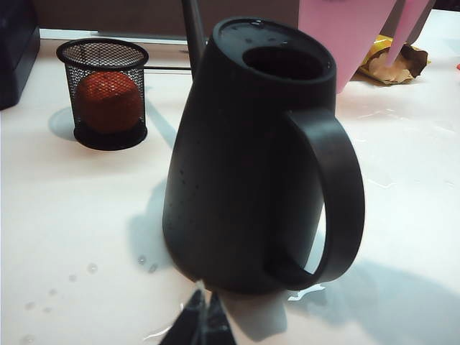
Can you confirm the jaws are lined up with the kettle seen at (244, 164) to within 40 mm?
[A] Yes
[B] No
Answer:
A
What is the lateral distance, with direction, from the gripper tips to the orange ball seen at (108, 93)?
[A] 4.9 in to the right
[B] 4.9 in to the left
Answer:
B
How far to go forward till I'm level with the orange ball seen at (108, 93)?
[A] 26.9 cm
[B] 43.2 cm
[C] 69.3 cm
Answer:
A
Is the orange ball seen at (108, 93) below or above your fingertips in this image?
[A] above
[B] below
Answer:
A
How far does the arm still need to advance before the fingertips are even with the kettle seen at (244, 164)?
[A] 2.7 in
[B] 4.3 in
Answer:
B
